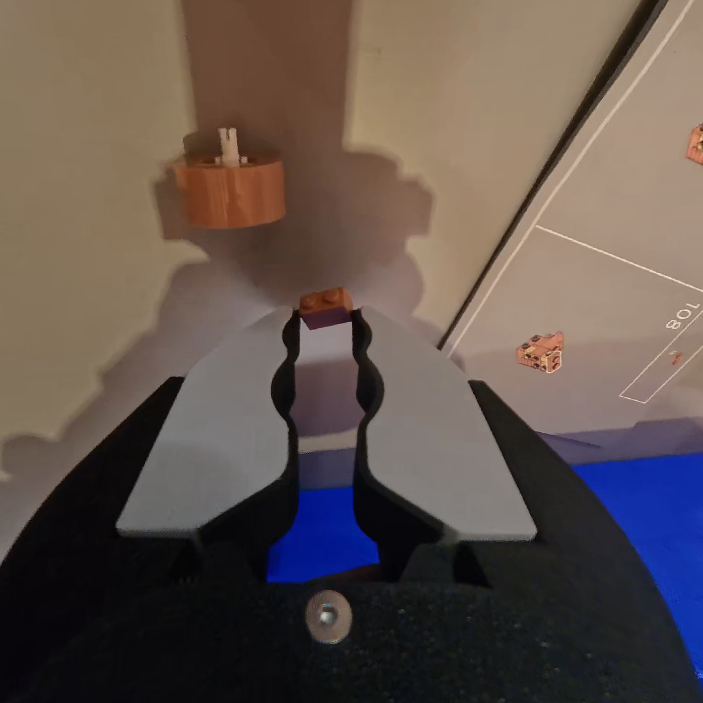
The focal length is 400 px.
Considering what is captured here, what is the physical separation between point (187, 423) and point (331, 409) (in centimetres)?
12.3

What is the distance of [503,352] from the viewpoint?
0.189 meters

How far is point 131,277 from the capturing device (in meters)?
0.149

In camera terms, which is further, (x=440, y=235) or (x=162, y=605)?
(x=440, y=235)

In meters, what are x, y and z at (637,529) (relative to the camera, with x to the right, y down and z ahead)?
(0.138, 0.087, 0.207)

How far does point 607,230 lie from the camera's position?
0.521 ft

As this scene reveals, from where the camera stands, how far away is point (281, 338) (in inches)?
4.22

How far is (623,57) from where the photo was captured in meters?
0.129

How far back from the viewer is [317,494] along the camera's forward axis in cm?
22.8

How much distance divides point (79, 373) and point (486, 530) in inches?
6.99

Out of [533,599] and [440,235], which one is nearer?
[533,599]

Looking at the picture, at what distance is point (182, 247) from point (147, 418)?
0.086 metres

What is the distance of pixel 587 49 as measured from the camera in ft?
0.414

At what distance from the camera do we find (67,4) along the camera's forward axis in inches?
4.05

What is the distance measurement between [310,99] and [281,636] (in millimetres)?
137

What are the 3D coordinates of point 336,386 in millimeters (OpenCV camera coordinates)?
(-8, 17, 192)

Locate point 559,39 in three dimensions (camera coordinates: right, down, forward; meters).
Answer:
(0.063, -0.095, 0.124)

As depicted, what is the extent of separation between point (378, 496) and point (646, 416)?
222 mm

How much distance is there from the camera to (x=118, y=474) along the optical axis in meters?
0.069

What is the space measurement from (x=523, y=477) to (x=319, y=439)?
0.146 m
